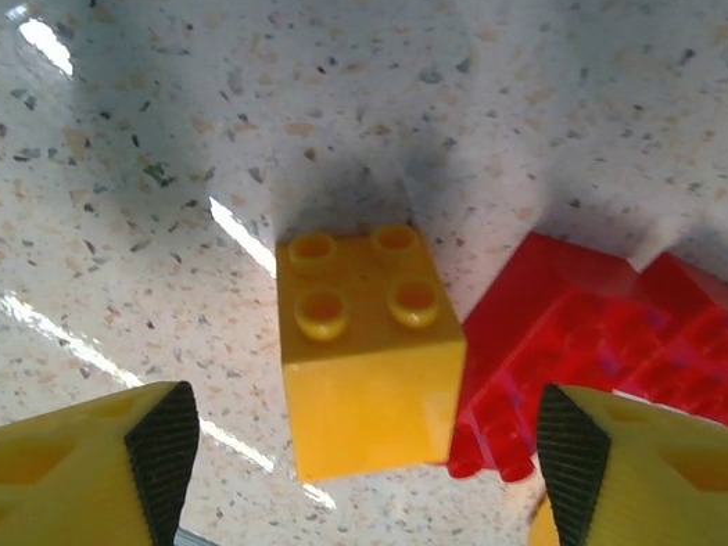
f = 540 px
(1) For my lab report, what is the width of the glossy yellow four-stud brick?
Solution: 3.1 cm
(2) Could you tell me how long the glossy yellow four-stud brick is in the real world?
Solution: 4.8 cm
